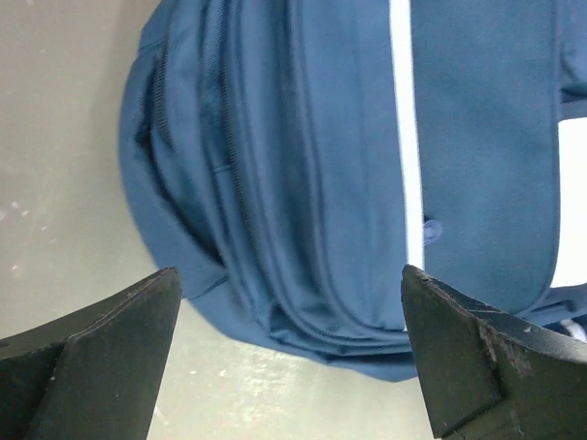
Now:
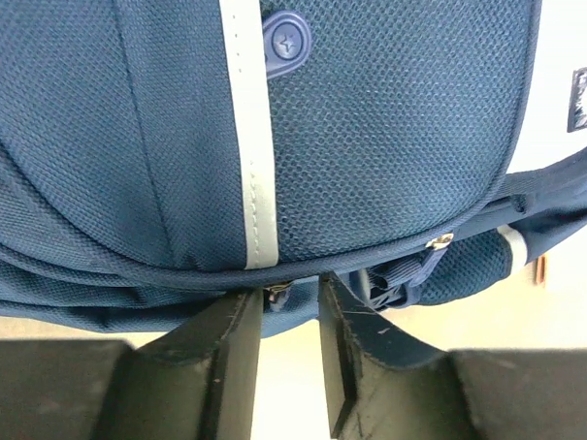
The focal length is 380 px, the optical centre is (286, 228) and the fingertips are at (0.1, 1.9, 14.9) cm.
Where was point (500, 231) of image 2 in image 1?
[564, 323]
